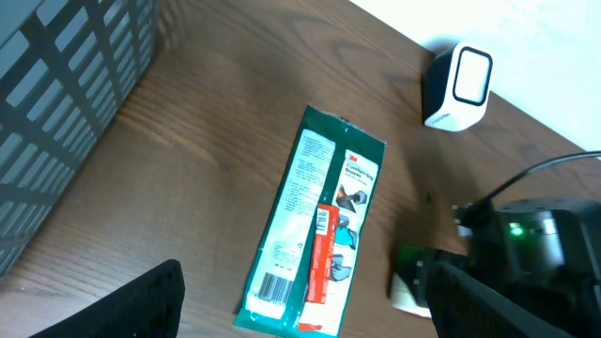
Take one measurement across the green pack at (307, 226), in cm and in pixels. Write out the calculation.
Real span ≈ 12.9 cm
Edge pixels: (270, 214), (358, 243)
Apparent span = √((358 − 270)² + (243 − 214)²) = 93 px
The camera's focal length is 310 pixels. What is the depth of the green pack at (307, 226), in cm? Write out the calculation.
Depth = focal length × real span / apparent span = 310 × 12.9 / 93 = 43.0 cm
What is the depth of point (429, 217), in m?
0.489
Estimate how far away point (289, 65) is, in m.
0.449
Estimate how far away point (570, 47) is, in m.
0.477
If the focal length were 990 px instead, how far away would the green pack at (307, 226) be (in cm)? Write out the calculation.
Depth = focal length × real span / apparent span = 990 × 12.9 / 93 = 137.3 cm
